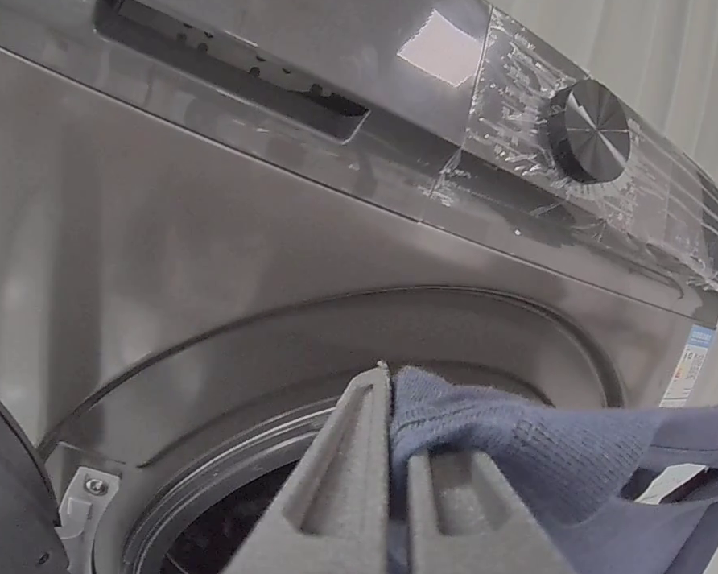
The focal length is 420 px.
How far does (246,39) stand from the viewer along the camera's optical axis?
5.36 inches

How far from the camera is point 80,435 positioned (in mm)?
189

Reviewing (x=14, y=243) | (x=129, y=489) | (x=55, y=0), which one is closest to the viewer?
(x=55, y=0)

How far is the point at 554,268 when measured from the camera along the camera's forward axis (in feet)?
0.753

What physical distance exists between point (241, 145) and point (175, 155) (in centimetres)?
2.7

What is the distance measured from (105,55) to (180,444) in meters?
0.183

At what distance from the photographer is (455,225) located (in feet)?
0.651

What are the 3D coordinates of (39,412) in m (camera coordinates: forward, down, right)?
(0.177, 0.069, -0.149)

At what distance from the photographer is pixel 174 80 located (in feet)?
0.464

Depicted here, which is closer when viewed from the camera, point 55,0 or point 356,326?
point 55,0

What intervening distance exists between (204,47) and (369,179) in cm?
8.9

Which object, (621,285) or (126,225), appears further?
(621,285)

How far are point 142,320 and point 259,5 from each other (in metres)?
0.140

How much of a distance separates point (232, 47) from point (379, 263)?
0.114 meters

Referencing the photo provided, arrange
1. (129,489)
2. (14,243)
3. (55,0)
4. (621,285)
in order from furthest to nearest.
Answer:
(621,285), (129,489), (14,243), (55,0)

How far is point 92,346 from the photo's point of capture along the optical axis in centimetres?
17.3

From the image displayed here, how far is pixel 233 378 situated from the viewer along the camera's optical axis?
0.202 meters

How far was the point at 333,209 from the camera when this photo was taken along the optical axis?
0.179 metres

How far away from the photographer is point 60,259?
0.510 feet

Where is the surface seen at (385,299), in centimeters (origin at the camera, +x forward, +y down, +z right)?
(20.9, 0.6, 1.3)

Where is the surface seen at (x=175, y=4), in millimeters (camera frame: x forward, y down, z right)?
(123, -99, -71)

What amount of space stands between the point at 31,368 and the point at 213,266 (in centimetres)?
10.0

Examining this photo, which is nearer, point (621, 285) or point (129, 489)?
point (129, 489)
